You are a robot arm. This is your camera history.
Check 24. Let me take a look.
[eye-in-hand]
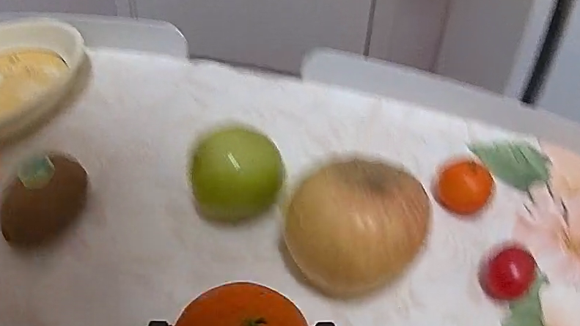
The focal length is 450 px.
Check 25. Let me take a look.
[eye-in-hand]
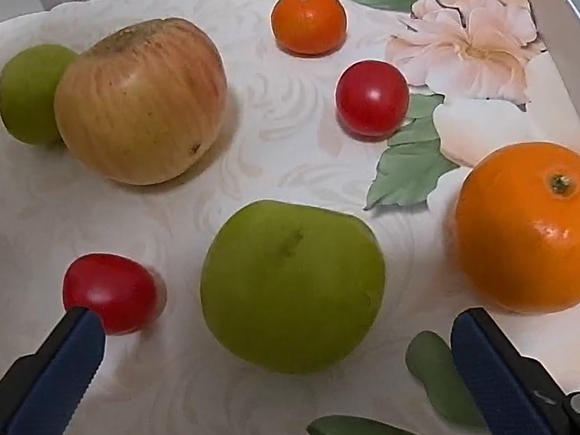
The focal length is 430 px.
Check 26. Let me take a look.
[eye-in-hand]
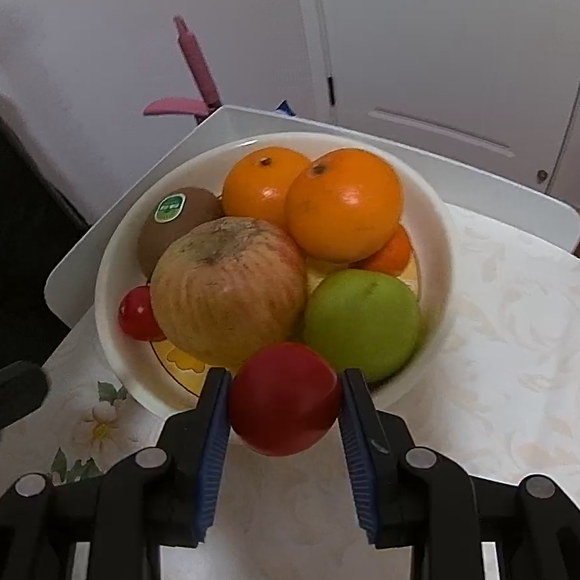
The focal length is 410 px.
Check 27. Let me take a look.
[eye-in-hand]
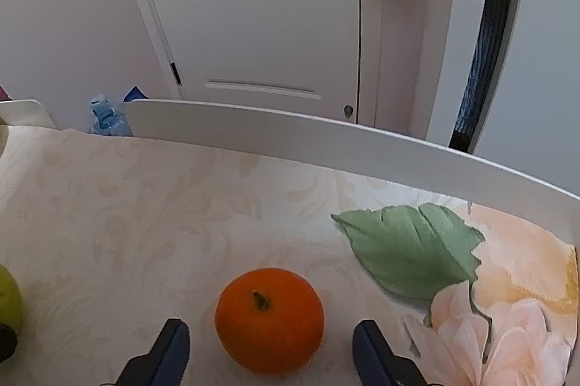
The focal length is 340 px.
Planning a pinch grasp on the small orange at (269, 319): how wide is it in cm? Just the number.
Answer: 4
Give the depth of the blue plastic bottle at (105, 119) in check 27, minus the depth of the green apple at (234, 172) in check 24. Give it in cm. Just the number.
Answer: 60
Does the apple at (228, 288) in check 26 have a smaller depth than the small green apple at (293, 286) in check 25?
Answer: Nope.
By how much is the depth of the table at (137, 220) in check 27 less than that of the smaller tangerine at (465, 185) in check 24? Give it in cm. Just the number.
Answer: 8
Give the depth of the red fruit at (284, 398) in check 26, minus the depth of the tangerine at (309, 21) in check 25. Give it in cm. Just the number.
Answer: -9
